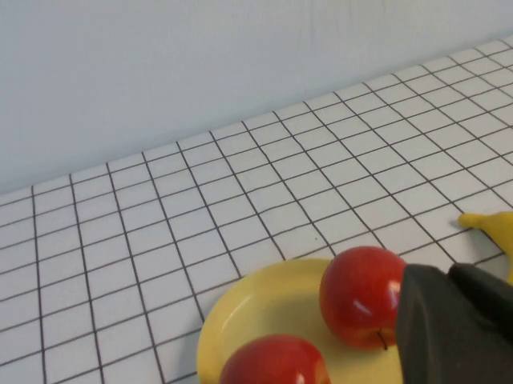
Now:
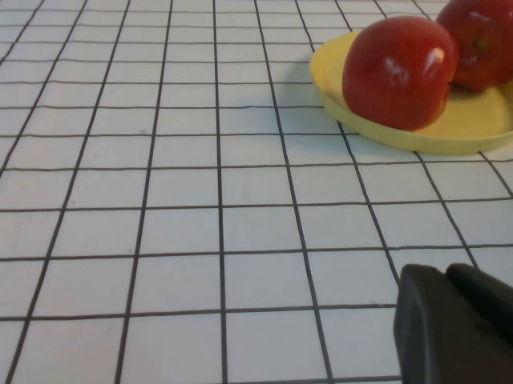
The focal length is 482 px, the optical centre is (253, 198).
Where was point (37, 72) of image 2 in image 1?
out of view
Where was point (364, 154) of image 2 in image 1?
out of view
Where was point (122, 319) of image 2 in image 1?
out of view
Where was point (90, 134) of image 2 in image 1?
out of view
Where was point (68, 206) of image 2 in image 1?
out of view
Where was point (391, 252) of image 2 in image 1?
out of view
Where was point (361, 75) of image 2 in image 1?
out of view
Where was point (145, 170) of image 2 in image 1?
out of view
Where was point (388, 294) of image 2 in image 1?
out of view
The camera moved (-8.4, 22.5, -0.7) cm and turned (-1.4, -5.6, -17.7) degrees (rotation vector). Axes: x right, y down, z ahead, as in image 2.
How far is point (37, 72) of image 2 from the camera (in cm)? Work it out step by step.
Same point in image 1: out of view, so can't triangulate
Depth ≈ 42.9 cm
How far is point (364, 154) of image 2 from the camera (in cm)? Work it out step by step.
Same point in image 1: out of view, so can't triangulate
Depth ≈ 34.7 cm
